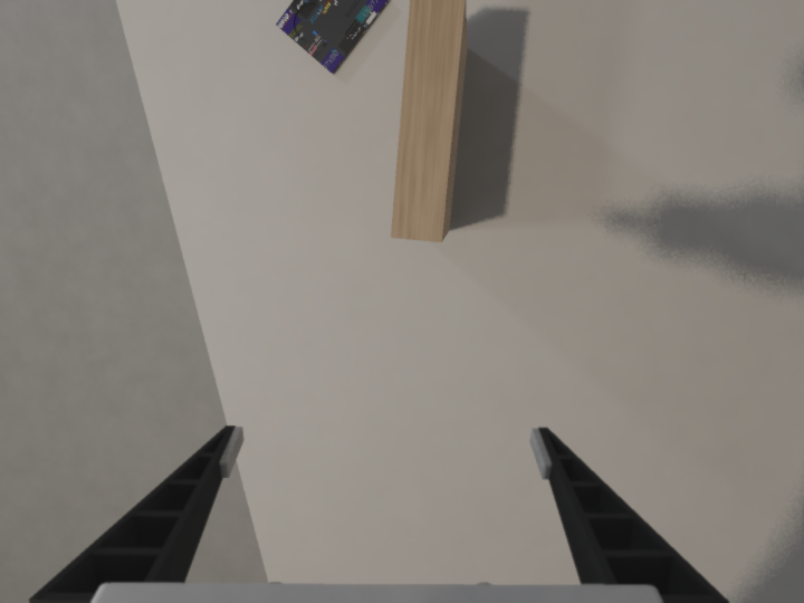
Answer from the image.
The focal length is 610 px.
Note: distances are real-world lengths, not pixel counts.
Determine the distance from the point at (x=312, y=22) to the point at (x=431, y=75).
Around 22 cm.
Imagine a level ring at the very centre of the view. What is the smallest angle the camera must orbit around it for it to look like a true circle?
Around 12 deg.
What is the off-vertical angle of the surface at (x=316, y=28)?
Around 90 deg.
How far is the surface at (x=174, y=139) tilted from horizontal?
Around 0 deg.
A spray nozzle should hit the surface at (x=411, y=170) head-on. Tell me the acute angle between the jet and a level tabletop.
Around 90 deg.
